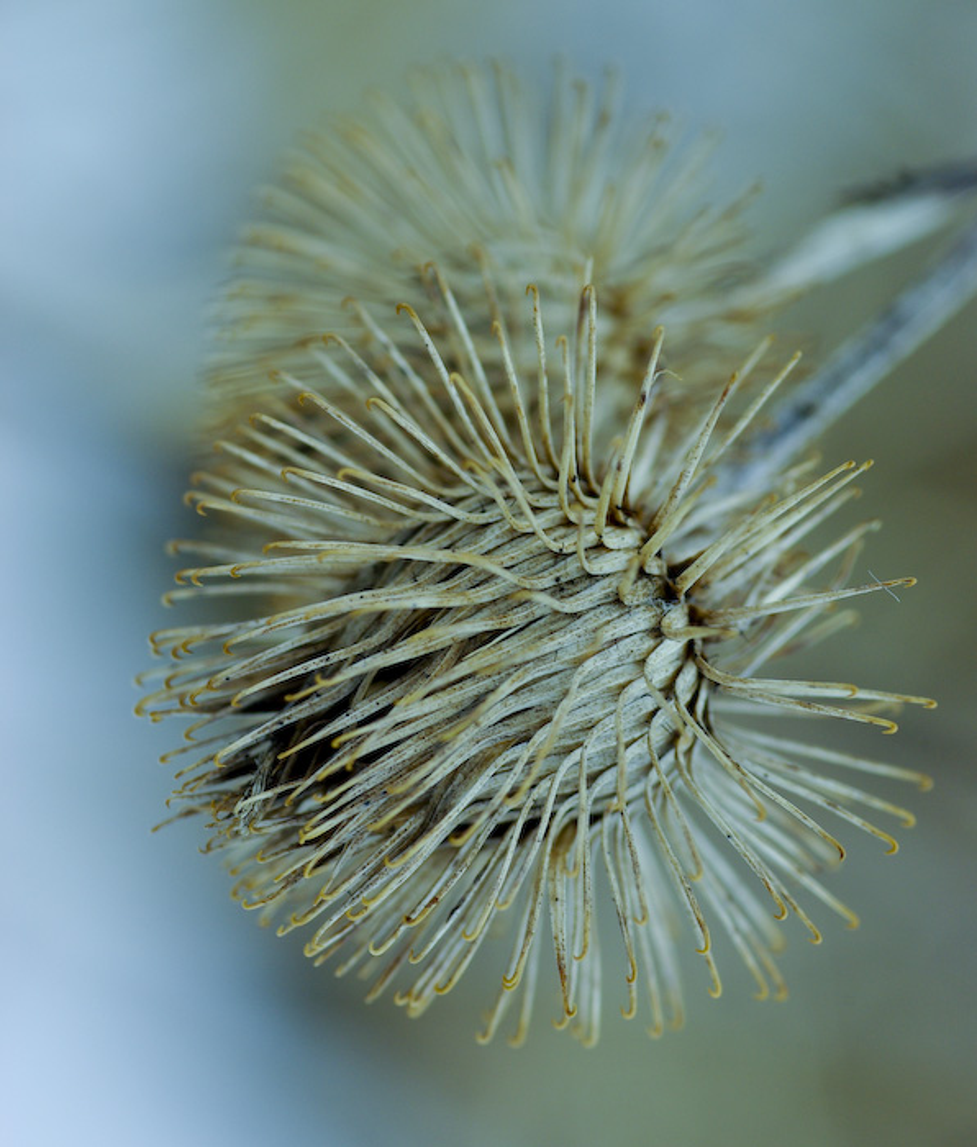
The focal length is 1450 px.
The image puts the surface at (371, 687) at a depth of 4.9cm.
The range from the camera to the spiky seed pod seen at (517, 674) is 4.7cm.
